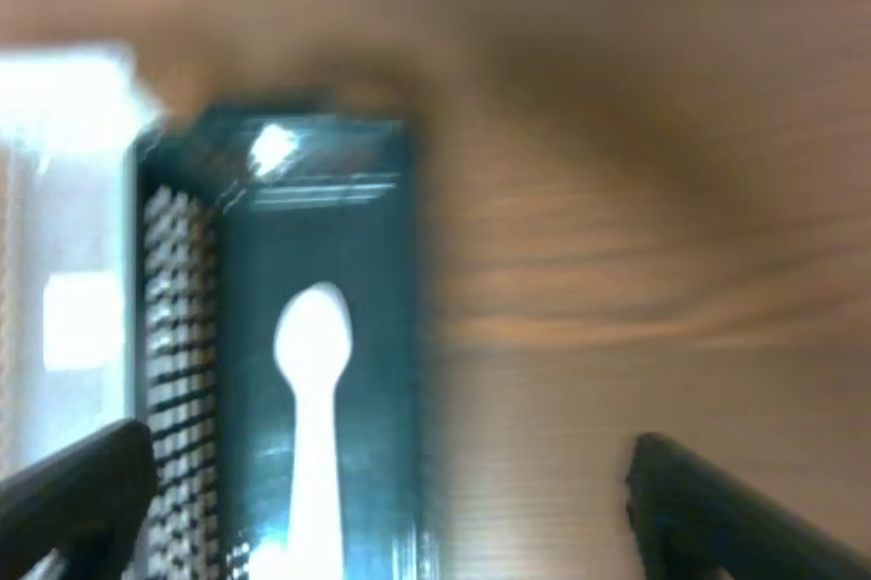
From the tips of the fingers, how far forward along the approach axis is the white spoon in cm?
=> Roughly 20.1 centimeters
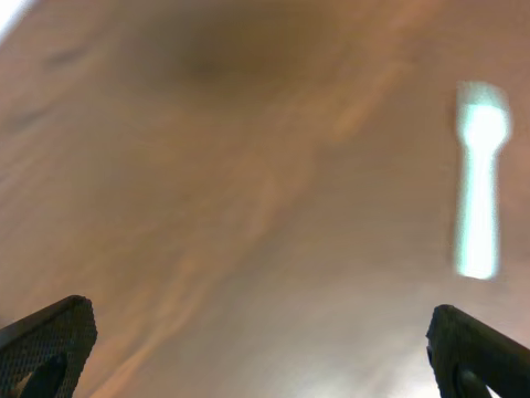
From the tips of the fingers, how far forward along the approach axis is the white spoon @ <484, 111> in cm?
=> Roughly 22.5 centimeters
